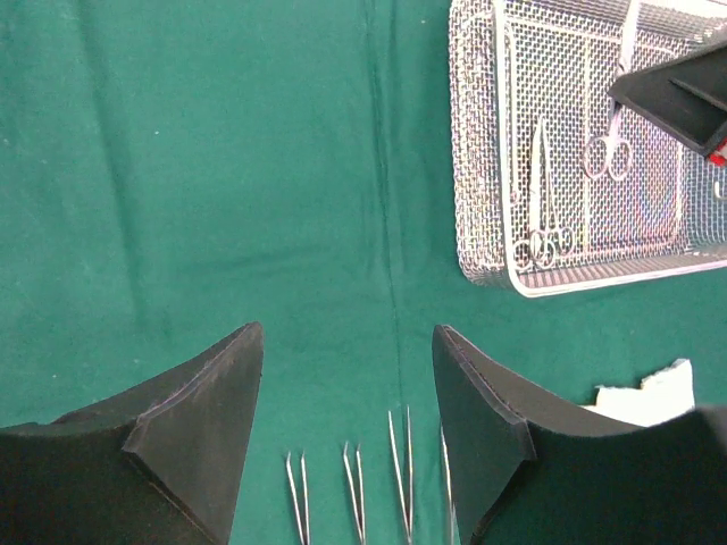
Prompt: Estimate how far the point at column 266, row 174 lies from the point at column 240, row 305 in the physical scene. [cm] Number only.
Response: 8.9

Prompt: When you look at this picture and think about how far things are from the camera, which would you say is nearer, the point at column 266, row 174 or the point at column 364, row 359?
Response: point at column 266, row 174

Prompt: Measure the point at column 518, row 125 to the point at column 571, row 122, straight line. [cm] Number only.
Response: 6.9

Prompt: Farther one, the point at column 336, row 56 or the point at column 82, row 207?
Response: point at column 336, row 56

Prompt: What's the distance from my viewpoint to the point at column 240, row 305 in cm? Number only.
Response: 29.7

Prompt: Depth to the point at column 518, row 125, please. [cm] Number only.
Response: 38.9

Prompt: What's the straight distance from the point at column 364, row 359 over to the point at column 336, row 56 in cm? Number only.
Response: 22.1

